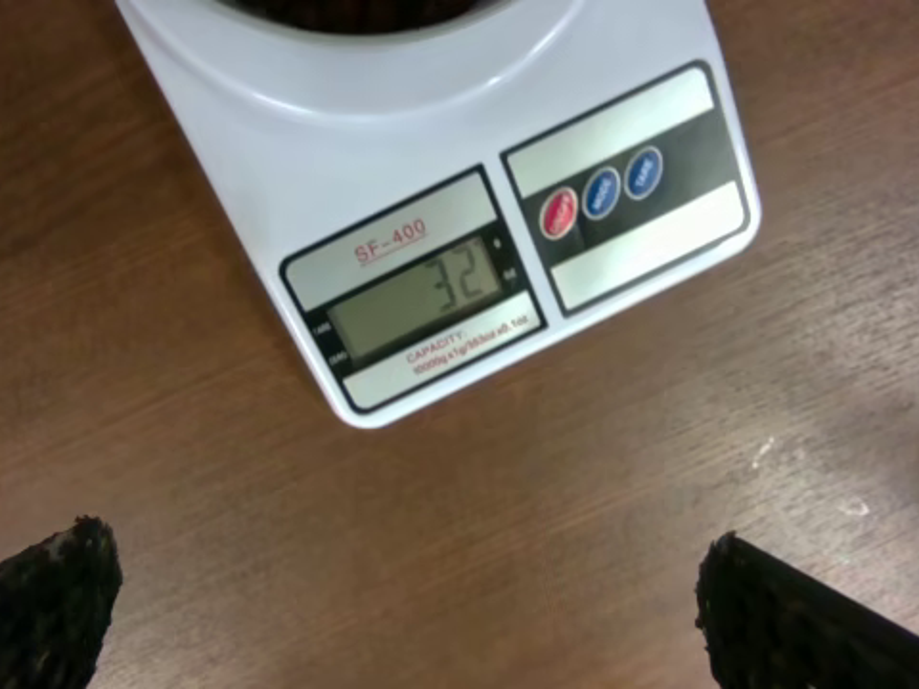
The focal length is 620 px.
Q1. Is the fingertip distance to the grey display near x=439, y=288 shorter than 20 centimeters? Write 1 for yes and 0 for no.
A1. 1

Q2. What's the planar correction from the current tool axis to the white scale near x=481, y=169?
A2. It's 1.9 centimeters to the right and 3.9 centimeters up.

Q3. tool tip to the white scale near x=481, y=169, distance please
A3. That's about 12.4 centimeters.

